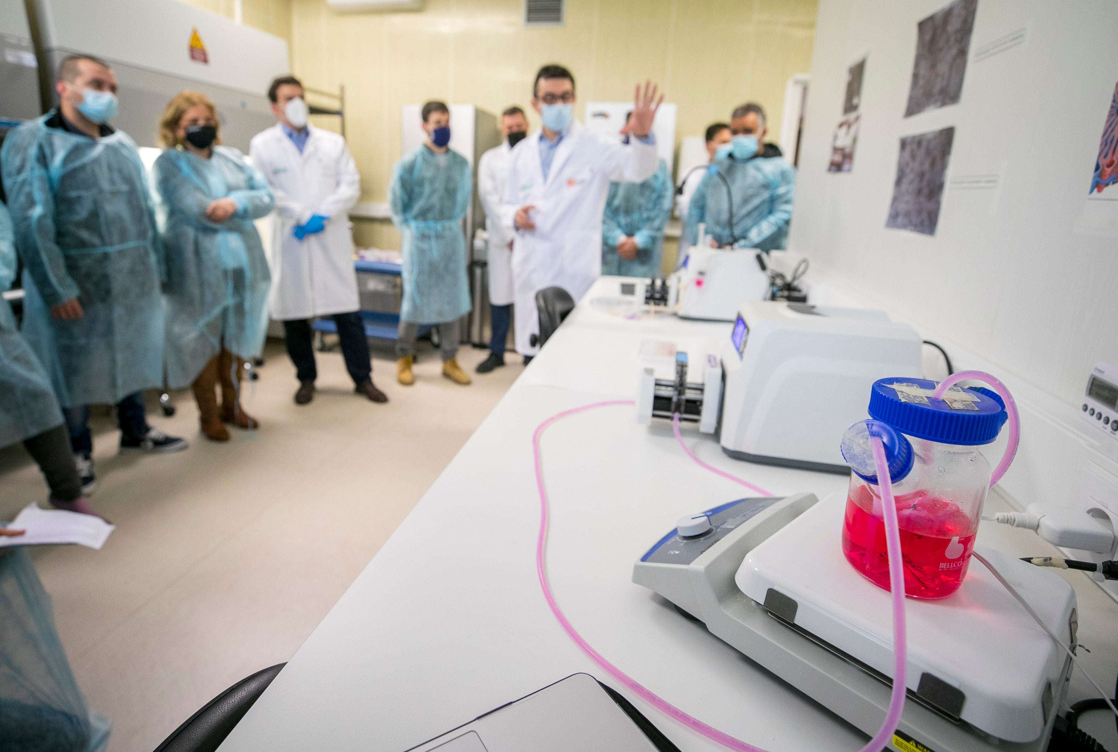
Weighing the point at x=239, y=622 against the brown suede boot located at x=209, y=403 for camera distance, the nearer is the point at x=239, y=622.
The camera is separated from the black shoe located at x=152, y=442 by 9.4 feet.
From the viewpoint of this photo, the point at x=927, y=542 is 2.3 feet away.
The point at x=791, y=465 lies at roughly 3.9 feet from the camera.
